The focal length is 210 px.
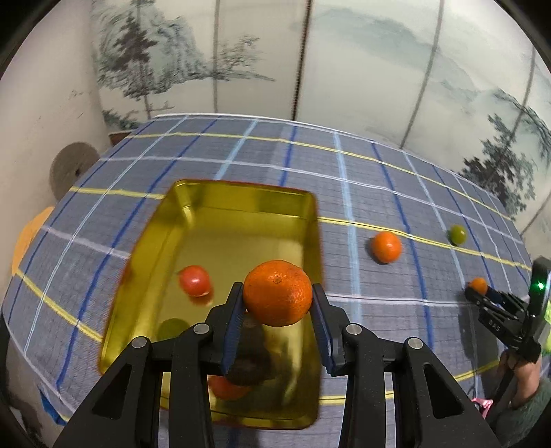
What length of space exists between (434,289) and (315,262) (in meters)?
0.189

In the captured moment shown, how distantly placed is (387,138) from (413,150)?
5.55 inches

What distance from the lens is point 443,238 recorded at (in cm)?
28.8

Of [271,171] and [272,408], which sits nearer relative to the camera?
[272,408]

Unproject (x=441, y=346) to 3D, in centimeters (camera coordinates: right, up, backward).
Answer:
(20.3, -13.9, -17.2)

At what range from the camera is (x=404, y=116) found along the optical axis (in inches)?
26.22

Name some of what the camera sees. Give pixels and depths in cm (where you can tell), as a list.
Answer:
- green grape [457, 234]: 26.8 cm
- gold tin [220, 220]: 26.5 cm
- green fruit [170, 328]: 17.4 cm
- small orange kumquat [478, 285]
- orange fruit [226, 387]: 12.8 cm
- worktop [378, 172]: 39.0 cm

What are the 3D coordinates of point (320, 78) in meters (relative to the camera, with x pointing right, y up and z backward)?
(0.171, 0.597, -0.642)

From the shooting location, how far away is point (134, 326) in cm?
16.3

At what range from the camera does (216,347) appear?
0.068 m

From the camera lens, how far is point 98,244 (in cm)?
22.2

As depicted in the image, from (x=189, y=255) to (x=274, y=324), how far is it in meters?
0.162

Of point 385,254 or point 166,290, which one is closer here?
point 166,290

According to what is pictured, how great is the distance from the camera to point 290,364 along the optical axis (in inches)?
6.56

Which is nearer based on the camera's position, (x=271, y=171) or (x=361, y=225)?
(x=361, y=225)

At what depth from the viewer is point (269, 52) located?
2.081 feet

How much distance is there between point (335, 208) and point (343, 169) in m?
0.122

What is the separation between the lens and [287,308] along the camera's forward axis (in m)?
0.099
